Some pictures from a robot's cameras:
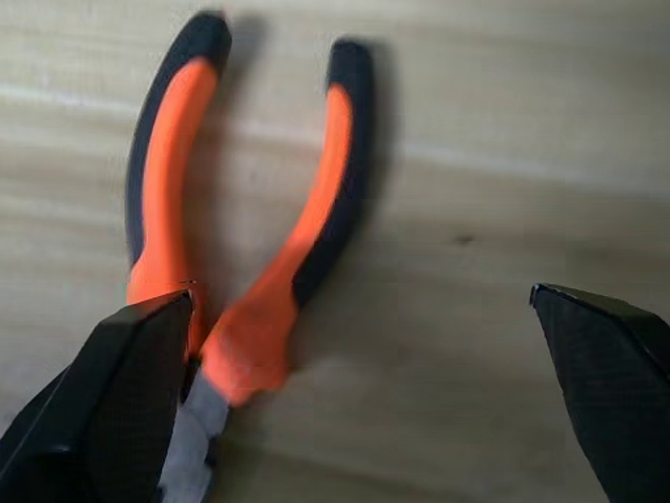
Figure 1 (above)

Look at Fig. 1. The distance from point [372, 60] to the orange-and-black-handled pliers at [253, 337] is 8.1cm.
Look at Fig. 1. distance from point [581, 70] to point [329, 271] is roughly 8.9cm
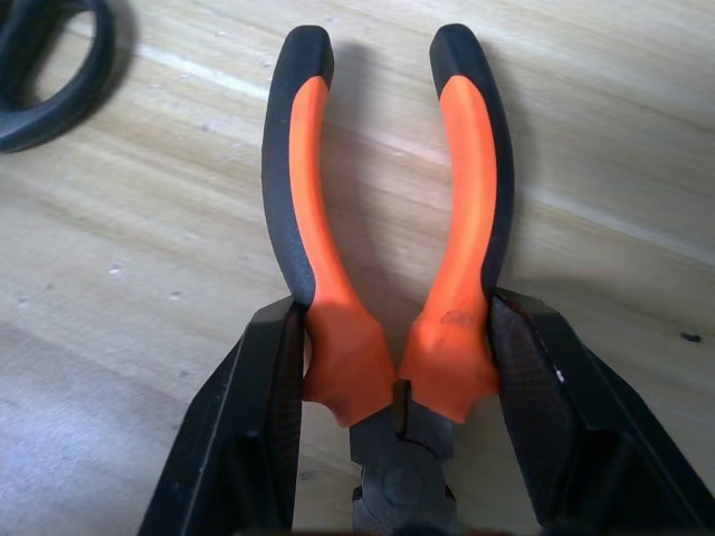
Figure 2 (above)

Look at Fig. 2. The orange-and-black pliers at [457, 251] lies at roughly 9.3cm from the camera.
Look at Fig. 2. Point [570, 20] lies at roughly 12.9cm from the camera.
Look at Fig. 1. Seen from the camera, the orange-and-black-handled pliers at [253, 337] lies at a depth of 11.8cm.
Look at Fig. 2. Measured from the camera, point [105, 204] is 11.4cm away.
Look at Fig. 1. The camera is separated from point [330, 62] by 13.8cm.
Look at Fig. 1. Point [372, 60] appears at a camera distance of 14.2cm.
